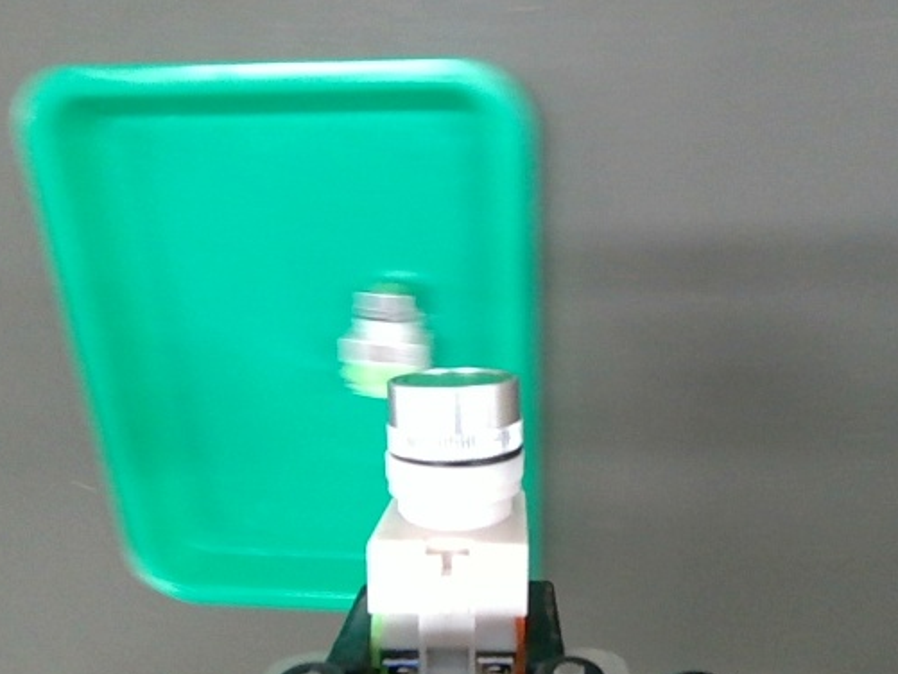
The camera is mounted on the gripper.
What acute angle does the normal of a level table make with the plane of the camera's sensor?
70 degrees
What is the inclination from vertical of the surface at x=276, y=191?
89 degrees
